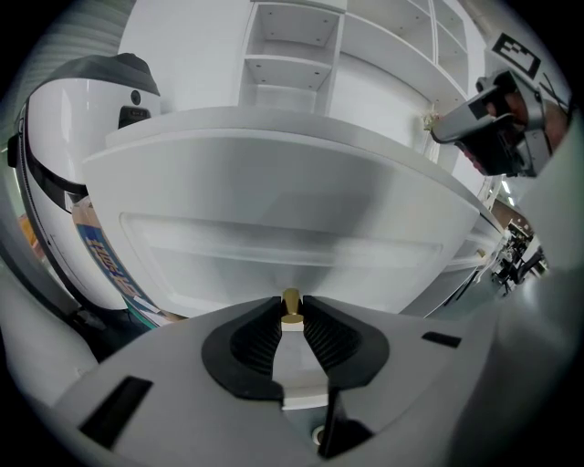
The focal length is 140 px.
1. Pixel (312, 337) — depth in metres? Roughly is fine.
0.10 m.
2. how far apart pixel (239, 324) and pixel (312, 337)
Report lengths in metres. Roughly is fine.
0.07 m.
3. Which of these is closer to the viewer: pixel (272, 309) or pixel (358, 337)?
Pixel (358, 337).
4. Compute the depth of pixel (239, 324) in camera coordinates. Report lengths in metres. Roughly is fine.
0.06 m.
